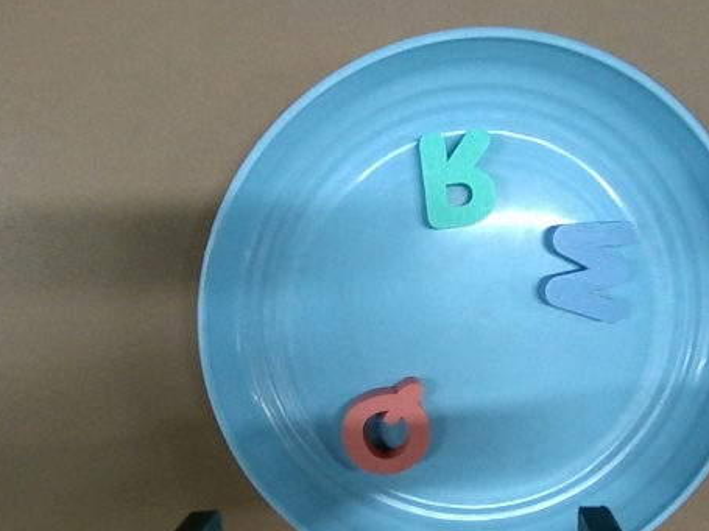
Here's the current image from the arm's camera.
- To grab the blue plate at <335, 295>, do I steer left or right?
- Left.
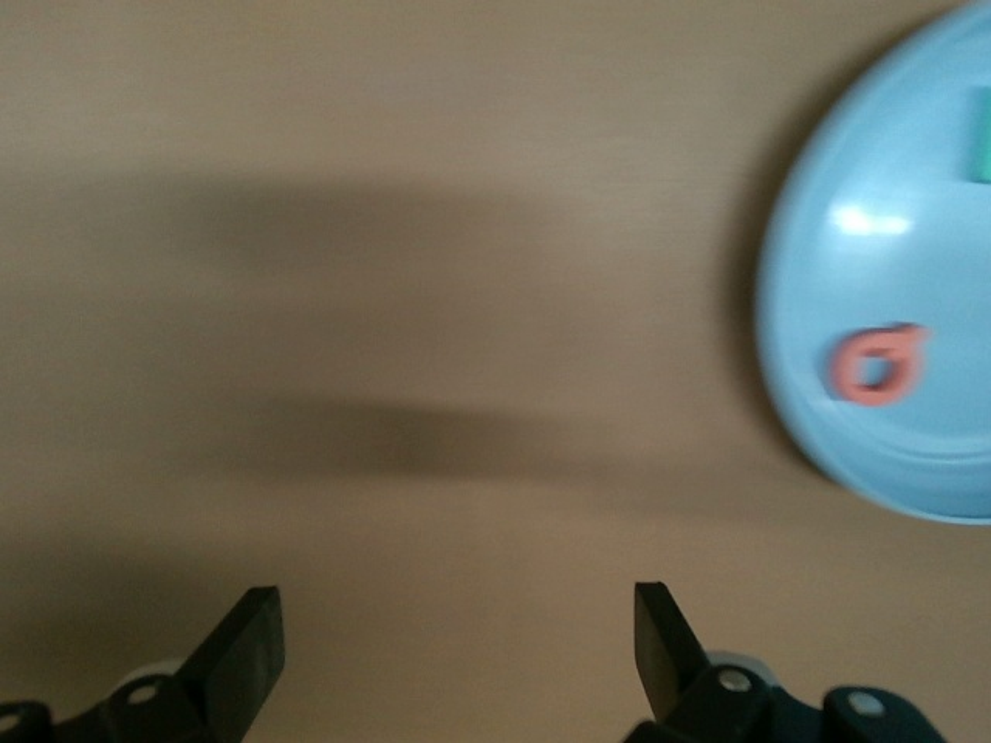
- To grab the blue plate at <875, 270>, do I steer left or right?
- Right.
